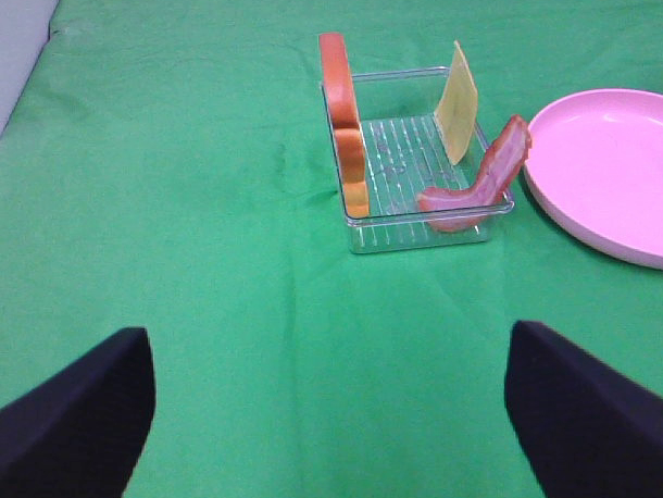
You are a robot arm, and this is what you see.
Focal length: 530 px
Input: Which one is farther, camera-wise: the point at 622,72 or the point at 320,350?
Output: the point at 622,72
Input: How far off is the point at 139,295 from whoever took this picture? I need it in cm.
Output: 42.3cm
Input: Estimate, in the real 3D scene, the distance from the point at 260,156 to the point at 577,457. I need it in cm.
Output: 45.7cm
